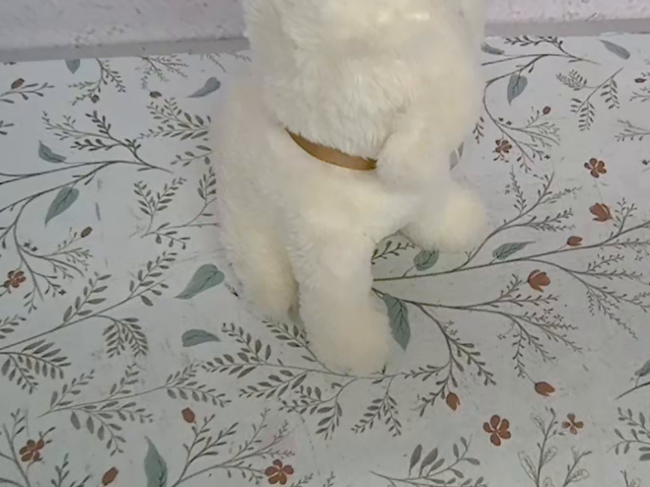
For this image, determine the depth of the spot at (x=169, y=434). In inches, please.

15.3 in

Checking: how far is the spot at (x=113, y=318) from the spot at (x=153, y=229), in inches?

2.5 in

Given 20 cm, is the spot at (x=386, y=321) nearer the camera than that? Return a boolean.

false

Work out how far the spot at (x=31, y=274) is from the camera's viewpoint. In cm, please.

45.9 cm

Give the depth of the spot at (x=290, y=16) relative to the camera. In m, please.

0.284 m

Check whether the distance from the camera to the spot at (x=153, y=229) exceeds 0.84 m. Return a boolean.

false

